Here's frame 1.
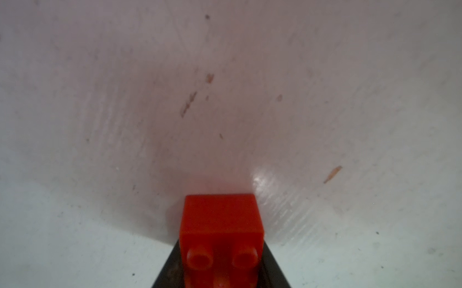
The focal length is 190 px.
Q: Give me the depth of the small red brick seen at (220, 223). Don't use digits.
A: Seven centimetres.
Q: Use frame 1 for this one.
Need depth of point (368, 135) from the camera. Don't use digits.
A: Eight centimetres.
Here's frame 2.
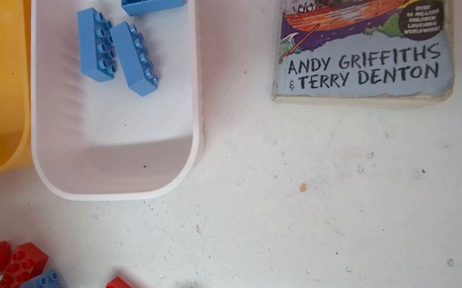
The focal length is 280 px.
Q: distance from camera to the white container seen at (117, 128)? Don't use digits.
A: Thirty centimetres.
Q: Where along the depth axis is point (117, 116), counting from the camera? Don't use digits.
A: Thirty centimetres.
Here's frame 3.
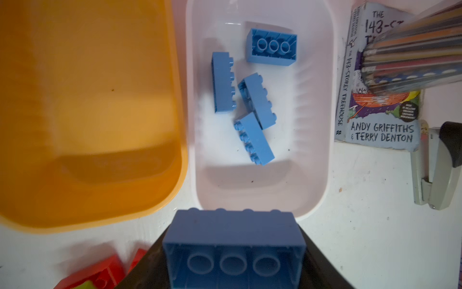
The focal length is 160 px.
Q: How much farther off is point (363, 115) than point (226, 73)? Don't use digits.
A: Six centimetres.
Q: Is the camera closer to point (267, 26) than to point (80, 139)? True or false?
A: False.
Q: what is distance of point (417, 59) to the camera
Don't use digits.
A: Nineteen centimetres.
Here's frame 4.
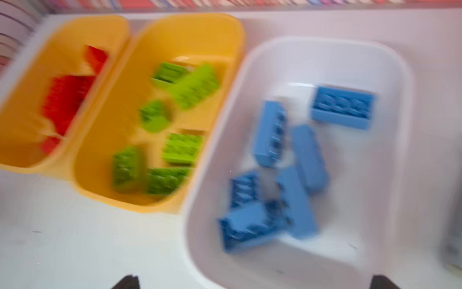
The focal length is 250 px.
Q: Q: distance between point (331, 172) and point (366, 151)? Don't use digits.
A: Four centimetres.
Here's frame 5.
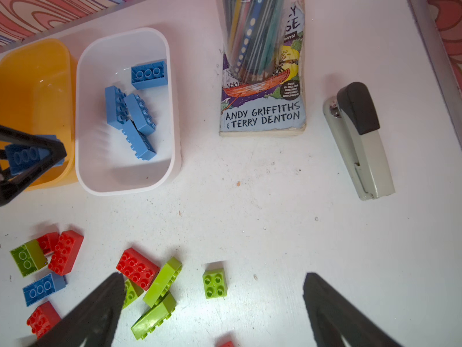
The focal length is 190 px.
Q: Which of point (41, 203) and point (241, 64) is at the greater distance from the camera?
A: Point (41, 203).
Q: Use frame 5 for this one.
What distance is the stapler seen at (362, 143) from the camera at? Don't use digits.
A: Twenty-seven centimetres.
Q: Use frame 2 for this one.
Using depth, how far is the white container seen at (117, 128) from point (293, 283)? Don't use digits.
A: Twenty-three centimetres.
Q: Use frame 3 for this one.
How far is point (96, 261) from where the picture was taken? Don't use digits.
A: Twenty-one centimetres.
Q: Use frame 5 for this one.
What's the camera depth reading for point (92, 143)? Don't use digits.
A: Thirty-one centimetres.
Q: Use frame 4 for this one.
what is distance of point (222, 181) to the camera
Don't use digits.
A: Twenty-eight centimetres.
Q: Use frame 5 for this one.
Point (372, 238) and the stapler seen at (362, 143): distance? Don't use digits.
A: Thirteen centimetres.
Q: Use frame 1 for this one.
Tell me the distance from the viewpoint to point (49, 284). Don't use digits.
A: Ten centimetres.
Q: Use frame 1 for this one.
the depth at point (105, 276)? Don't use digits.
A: Ten centimetres.
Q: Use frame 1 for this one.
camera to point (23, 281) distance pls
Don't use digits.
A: Nine centimetres.
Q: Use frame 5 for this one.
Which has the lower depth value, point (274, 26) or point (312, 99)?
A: Point (274, 26).
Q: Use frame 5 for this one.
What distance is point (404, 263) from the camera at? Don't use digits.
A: Twenty-nine centimetres.
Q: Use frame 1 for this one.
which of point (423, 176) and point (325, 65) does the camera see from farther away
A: Point (423, 176).
